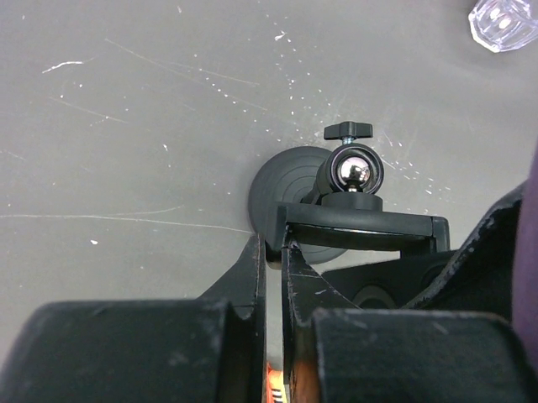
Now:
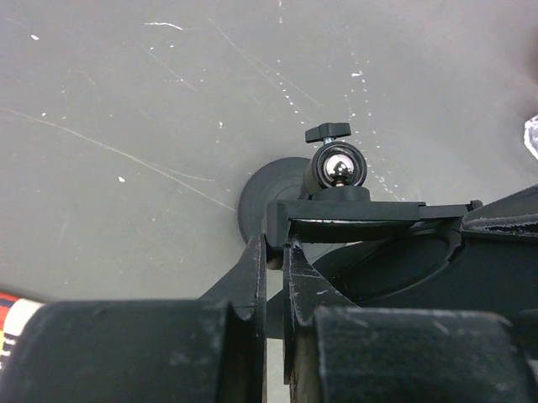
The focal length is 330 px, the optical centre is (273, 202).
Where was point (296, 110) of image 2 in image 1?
[233, 100]
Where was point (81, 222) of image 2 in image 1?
[75, 299]
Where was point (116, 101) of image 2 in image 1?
[52, 166]
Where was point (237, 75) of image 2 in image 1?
[160, 88]
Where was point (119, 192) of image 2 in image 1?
[98, 255]
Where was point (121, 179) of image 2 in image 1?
[94, 241]
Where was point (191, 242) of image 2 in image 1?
[187, 273]
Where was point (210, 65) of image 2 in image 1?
[128, 89]
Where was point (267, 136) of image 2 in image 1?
[216, 139]
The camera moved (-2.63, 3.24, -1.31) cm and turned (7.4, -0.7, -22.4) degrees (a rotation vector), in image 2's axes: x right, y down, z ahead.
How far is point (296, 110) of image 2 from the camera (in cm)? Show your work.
Match in image 1: (233, 100)
Lens distortion: small
Without the rotation = (233, 100) rotated by (-7.4, 0.7, 22.4) degrees = (271, 138)
Disparity in y = 138 − 110 = 28 px
Pixels from centre = 138 − 202 = -64 px
Depth = (focal length × move down − pixels from centre × move ahead) ÷ disparity = (330 × 3.24 − (-64) × (-1.31)) ÷ 28 = (1069.2 − 83.84) ÷ 28 = 985.36 ÷ 28 = 35.2 cm
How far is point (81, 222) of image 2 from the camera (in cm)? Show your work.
Match in image 1: (75, 299)
Lens distortion: small
Without the rotation = (75, 299) rotated by (-7.4, 0.7, 22.4) degrees = (44, 259)
Disparity in x = 44 − 81 = -37 px
Pixels from centre = 44 − 273 = -229 px
Depth = (focal length × move right − pixels from centre × move ahead) ÷ disparity = (330 × (-2.63) − (-229) × (-1.31)) ÷ (-37) = (-867.9 − 299.99) ÷ (-37) = -1167.89 ÷ (-37) = 31.6 cm
